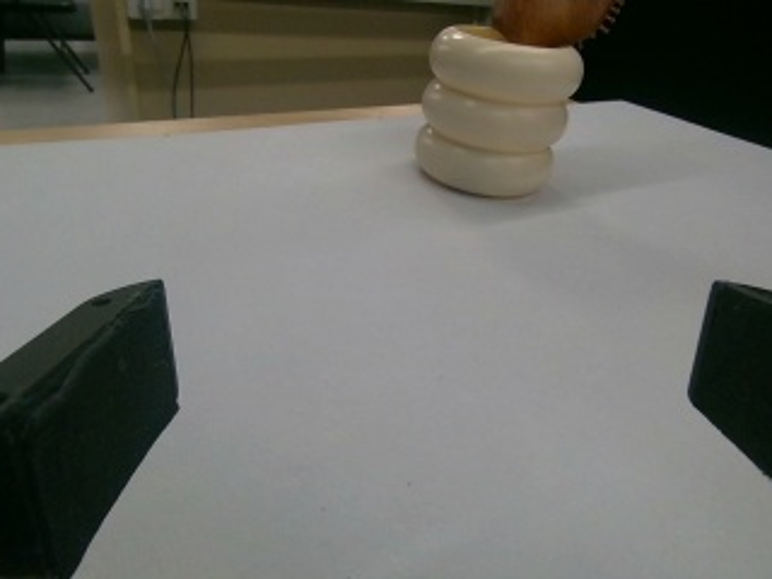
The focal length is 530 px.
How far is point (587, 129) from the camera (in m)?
0.558
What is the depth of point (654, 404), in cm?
21.4
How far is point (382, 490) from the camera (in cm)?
16.9
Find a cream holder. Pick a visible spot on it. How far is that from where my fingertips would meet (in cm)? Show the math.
Where the fingertips would meet: pixel (423, 299), depth: about 11.2 cm
Cream holder: pixel (503, 88), depth: about 32.7 cm
Forward = object depth - fingertip depth = 32.7 - 11.2 = 21.5 cm
Right of the fingertips: about 6.9 cm
Down from the fingertips: about -12.9 cm
Distance = sqrt(forward^2 + right^2 + down^2) = sqrt(21.5^2 + 6.9^2 + (-12.9)^2) = 26.0 cm
